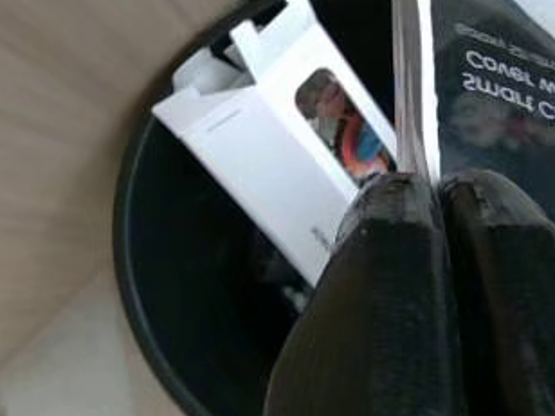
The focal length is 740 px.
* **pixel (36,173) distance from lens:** 17.0 in.
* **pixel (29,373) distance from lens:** 27.2 in.
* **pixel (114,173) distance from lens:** 20.2 in.
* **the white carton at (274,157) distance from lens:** 17.1 in.
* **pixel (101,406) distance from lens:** 26.7 in.
